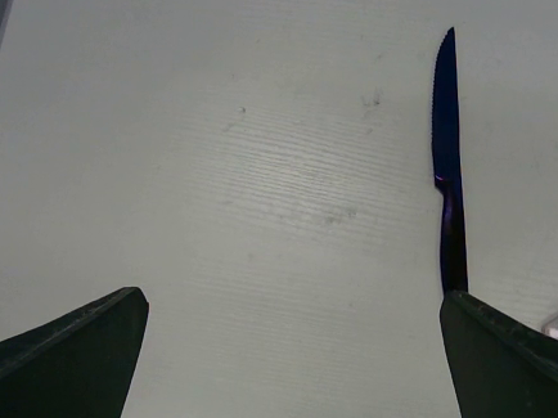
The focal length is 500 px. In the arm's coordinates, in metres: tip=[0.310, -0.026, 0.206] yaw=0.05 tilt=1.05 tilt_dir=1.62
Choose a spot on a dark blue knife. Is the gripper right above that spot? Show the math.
Dark blue knife: at (446, 97)
Going straight down, the gripper lands at: (307, 317)
Error right in the picture ~ 0.098 m
Error up in the picture ~ 0.152 m
Picture right, in the arm's axes = (cos(yaw), sin(yaw)) = (cos(0.05), sin(0.05)) = (0.999, 0.050)
Picture up, in the arm's axes = (-sin(yaw), cos(yaw)) = (-0.050, 0.999)
Move = error right * picture right + error up * picture up = 0.098 * (0.999, 0.050) + 0.152 * (-0.050, 0.999) = (0.090, 0.157) m
Goal = tip + move = (0.310, -0.026) + (0.090, 0.157) = (0.400, 0.131) m
Distance to move = sqrt(0.090**2 + 0.157**2) = 0.181 m
Lined up (within 0.02 m)? 0.181 >= 0.02, so no
